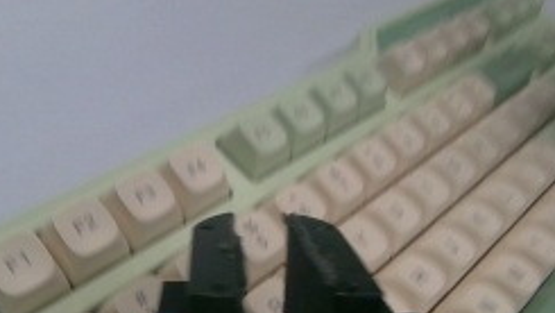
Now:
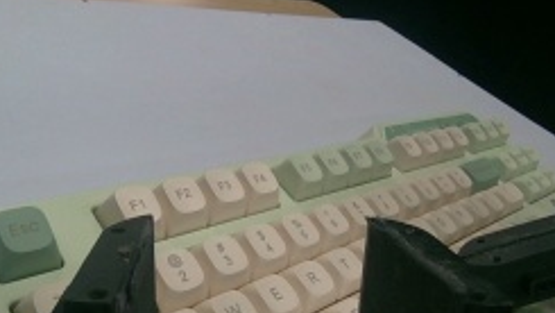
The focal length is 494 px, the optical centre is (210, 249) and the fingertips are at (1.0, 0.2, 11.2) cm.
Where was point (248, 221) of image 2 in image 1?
[186, 232]
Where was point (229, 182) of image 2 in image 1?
[152, 186]
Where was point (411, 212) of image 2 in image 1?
[410, 161]
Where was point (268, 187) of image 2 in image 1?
[209, 178]
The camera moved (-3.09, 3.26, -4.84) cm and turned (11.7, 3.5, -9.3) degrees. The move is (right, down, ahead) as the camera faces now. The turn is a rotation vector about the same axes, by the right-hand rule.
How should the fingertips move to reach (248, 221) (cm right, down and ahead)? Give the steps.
Match in image 1: (186, 232)
Lens distortion: small
Corrected for the turn = (186, 232) rotated by (-11.7, -3.5, 9.3) degrees = (150, 327)
Disparity in y = 327 - 221 = 106 px
Pixels from centre = 327 - 249 = 78 px
Depth = (focal length · move down - pixels from centre · move ahead) / disparity = (494 · 3.26 - 78 · (-4.84)) / 106 = (1610.44 - (-377.52)) / 106 = 1987.96 / 106 = 18.8 cm
Right of the camera = (x - centre x) · depth / focal length = (248 - 210) · 18.8 / 494 = 1.4 cm
Down from the camera = (y - centre y) · depth / focal length = (221 - 249) · 18.8 / 494 = -1.1 cm
Offset = (right, down, depth) - fingertips = (1.4, -1.1, 18.8) - (1.0, 0.2, 11.2) = (0.4, -1.3, 7.6) cm
Between the fingers? no
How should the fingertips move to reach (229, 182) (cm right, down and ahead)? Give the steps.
Match in image 1: (152, 186)
Lens distortion: small
Corrected for the turn = (152, 186) rotated by (-11.7, -3.5, 9.3) degrees = (125, 276)
Disparity in x = 125 - 229 = -104 px
Pixels from centre = 125 - 210 = -85 px
Depth = (focal length · move right - pixels from centre · move ahead) / disparity = (494 · (-3.09) - (-85) · (-4.84)) / (-104) = (-1526.46 - 411.4) / (-104) = -1937.86 / (-104) = 18.6 cm
Right of the camera = (x - centre x) · depth / focal length = (229 - 210) · 18.6 / 494 = 0.7 cm
Down from the camera = (y - centre y) · depth / focal length = (182 - 249) · 18.6 / 494 = -2.5 cm
Offset = (right, down, depth) - fingertips = (0.7, -2.5, 18.6) - (1.0, 0.2, 11.2) = (-0.3, -2.7, 7.4) cm
Between the fingers? no
